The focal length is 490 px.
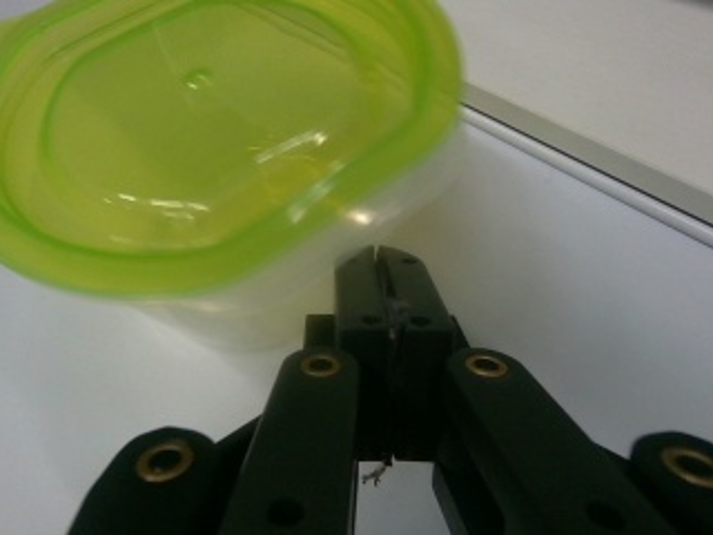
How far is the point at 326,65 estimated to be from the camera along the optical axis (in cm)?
17.8

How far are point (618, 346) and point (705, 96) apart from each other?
0.083m

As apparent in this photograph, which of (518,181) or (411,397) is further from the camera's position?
(518,181)

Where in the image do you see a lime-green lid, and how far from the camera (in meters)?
[190, 143], 0.164 meters

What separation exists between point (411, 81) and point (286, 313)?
9.7 cm

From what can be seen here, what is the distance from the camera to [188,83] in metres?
0.178

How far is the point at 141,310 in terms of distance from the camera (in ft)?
0.433

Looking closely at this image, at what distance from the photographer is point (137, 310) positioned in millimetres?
132

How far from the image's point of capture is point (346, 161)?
0.495 ft

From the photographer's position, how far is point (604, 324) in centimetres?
13.0

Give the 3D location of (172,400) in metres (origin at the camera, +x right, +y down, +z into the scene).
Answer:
(-0.049, 0.035, 0.125)

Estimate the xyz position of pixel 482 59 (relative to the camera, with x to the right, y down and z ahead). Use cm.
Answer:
(4.3, -7.1, 16.8)

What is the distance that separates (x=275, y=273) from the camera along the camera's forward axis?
128 mm

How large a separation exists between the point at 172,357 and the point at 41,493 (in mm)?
44

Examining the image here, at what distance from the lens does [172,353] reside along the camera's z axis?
132mm

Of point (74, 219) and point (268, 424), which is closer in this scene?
point (268, 424)

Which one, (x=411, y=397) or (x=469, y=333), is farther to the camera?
(x=469, y=333)
